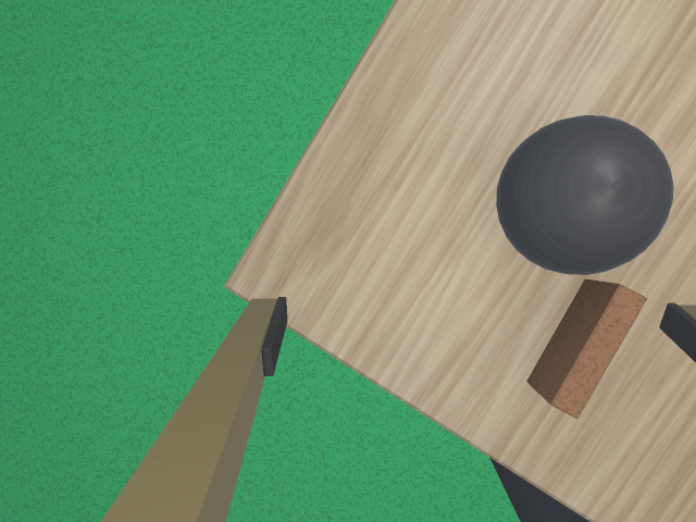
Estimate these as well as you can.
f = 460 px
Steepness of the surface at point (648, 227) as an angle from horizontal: 41°
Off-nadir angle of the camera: 5°
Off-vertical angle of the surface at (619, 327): 90°
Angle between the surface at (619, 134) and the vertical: 52°
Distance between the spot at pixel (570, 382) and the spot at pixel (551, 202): 82 millimeters
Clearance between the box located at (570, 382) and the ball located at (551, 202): 8 millimeters
